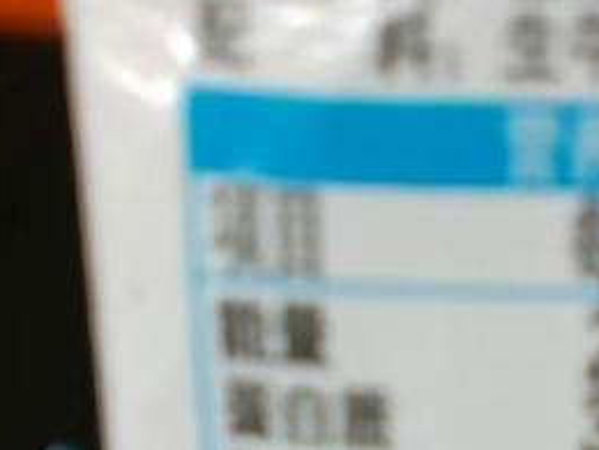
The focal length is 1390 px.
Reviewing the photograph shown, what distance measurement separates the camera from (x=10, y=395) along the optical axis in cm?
38.1

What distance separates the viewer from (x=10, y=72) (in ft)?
1.372

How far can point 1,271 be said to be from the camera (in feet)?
1.296

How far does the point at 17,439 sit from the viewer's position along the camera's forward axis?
376 mm

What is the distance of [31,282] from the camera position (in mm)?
392

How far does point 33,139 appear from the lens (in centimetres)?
40.8

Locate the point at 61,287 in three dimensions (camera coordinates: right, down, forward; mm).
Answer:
(-64, 17, 391)

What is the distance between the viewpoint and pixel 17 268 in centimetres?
39.4

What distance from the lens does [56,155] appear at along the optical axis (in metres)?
0.405

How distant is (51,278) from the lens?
392 millimetres
